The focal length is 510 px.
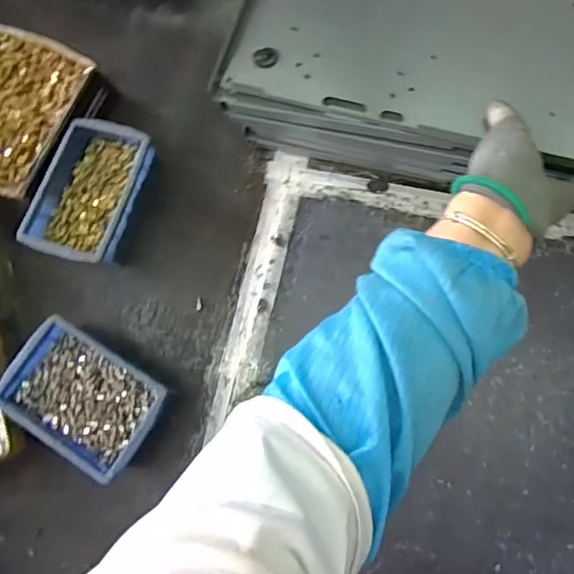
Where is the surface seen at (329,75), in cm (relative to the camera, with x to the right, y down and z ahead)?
(4.1, -20.0, 46.0)

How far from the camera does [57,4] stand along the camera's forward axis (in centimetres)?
69.1

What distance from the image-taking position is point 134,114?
2.065ft

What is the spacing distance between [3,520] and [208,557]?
43.0cm

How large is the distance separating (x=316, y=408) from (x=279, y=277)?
0.264 metres

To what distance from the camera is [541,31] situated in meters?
0.432

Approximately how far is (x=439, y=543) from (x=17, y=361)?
0.426 metres

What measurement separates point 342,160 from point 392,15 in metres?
0.160

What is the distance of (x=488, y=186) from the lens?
336 mm

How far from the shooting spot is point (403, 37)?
45.7cm

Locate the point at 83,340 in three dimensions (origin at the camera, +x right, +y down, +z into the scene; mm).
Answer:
(-193, 48, 543)

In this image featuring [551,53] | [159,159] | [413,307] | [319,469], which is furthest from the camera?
[159,159]

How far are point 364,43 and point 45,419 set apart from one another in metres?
0.466

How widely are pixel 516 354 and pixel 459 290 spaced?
0.231 metres

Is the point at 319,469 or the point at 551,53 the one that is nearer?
the point at 319,469

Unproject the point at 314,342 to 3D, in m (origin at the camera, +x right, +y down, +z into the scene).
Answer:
(0.019, 0.033, 0.325)

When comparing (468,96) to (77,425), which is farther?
(77,425)

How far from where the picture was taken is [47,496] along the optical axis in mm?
563

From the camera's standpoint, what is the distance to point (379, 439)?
286 millimetres

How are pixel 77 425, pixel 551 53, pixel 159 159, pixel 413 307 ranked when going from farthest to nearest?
pixel 159 159 > pixel 77 425 > pixel 551 53 > pixel 413 307

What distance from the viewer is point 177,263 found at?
22.54 inches

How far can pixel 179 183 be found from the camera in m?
0.602
